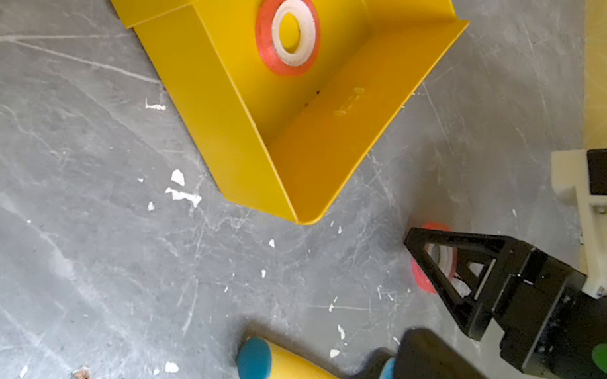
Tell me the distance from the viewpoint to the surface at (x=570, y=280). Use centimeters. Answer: 33.8 centimeters.
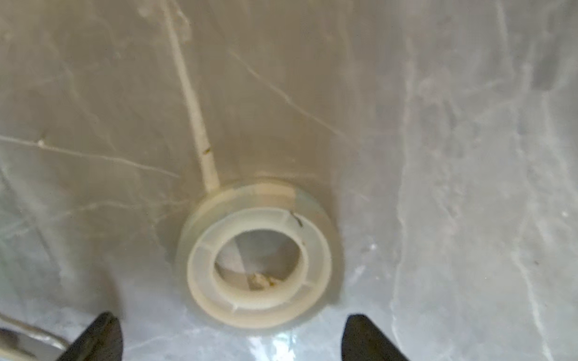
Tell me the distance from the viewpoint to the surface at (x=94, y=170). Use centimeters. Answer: 7.7 centimeters.
